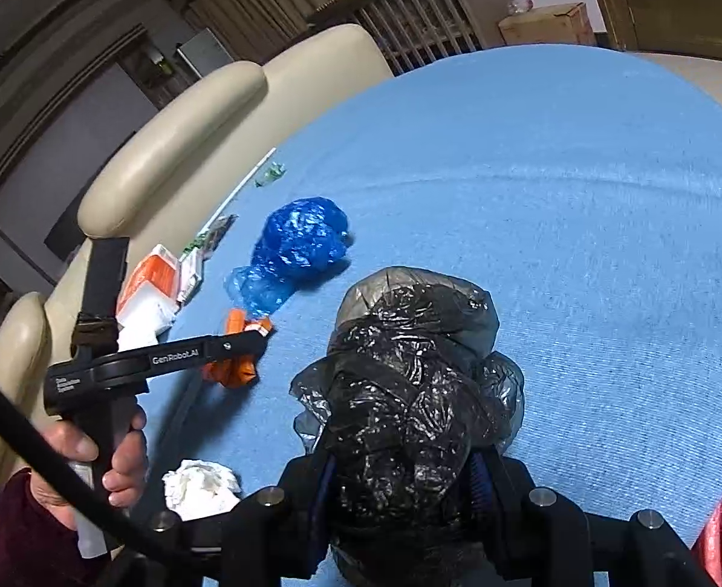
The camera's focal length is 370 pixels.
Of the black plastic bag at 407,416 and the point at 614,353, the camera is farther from the point at 614,353.
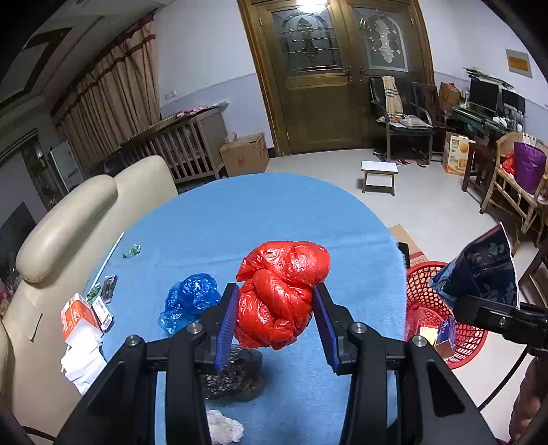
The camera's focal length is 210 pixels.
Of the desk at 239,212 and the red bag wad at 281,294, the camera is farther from the desk.
